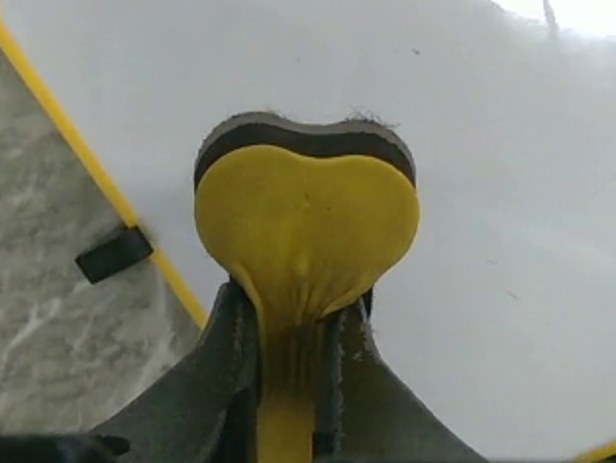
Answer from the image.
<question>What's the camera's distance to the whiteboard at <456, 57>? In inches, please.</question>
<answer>10.7</answer>
